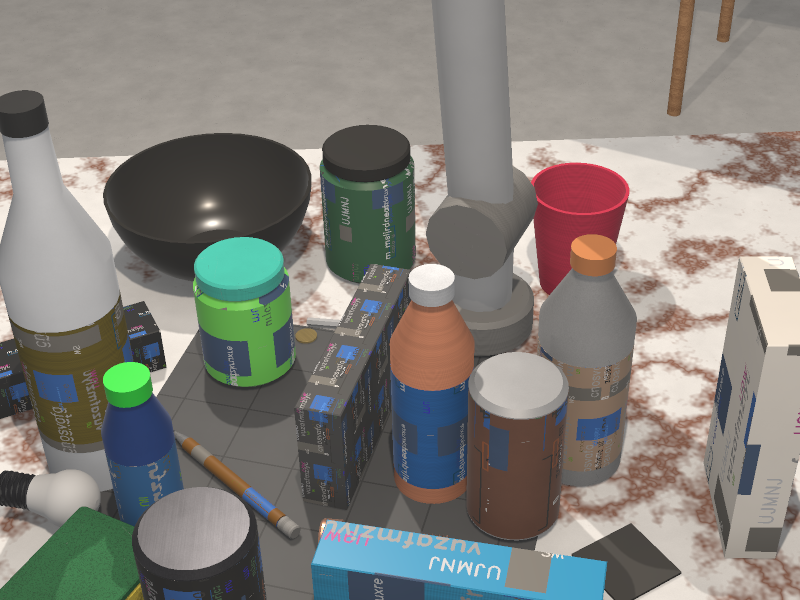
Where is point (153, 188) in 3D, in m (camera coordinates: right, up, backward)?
(-0.231, 0.105, -1.179)

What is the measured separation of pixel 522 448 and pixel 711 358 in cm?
28.1

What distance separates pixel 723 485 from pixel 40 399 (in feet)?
1.565

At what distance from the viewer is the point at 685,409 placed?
0.983 metres

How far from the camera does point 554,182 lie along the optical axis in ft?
3.590

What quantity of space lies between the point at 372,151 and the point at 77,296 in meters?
0.335

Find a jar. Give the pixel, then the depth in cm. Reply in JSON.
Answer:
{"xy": [367, 200], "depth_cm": 106.2}

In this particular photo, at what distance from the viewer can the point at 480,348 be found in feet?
3.368

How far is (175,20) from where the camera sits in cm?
301.4

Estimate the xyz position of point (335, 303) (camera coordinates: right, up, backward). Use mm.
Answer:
(-57, -3, -1102)

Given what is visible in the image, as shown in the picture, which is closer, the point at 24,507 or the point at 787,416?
the point at 787,416

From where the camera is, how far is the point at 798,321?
76.5 centimetres

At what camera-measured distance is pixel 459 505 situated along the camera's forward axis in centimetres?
90.4

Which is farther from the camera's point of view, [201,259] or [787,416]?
[201,259]

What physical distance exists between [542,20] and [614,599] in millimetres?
2312

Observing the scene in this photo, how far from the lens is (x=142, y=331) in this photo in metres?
1.011

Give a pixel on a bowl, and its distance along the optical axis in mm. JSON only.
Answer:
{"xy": [206, 197], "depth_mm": 1202}

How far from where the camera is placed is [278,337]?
990mm

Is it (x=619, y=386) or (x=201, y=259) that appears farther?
(x=201, y=259)
